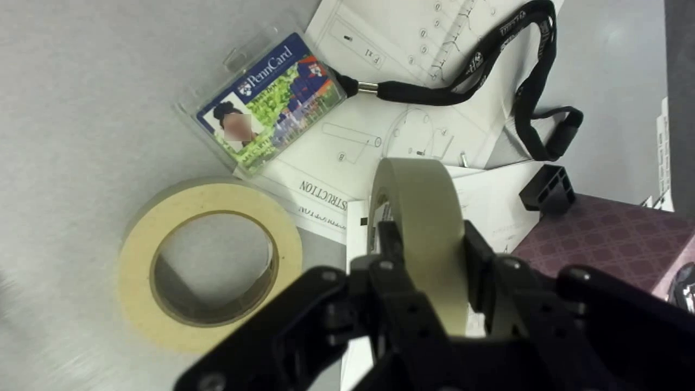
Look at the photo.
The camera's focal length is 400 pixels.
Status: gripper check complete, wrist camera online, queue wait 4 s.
Camera distance of the near-identical cream tape roll @ x=218, y=198?
256 mm
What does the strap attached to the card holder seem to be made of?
It seems to be made of woven fabric.
Does the surface at x=482, y=355 appear closer to the camera than the surface at x=266, y=199 in this picture?
yes
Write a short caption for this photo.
Gripper above a cluttered table with tape rolls
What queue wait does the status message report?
The status message reports a queue wait of 4 s.
What's the range from the camera to the black woven lanyard @ x=423, y=93?
319 mm
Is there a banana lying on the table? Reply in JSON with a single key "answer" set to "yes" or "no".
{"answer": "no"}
